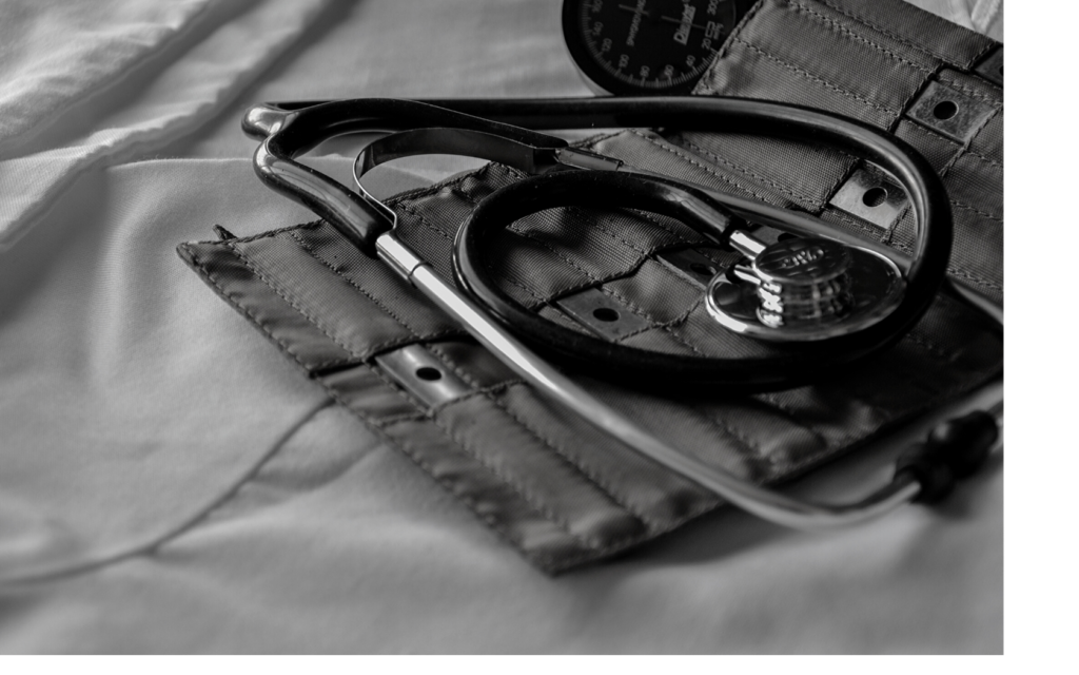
Figure out the length of the stethoscope chest piece at (804, 290). (Unit: inches) No need to be exact. Use a full sentence.
The maximum extent of the stethoscope chest piece at (804, 290) is roughly 2 inches.

Along the viewing direction, how far away is the stethoscope chest piece at (804, 290) in inches? No need to be exact. Use a full sentence.
From where the picture was taken, the stethoscope chest piece at (804, 290) is about 15 inches away.

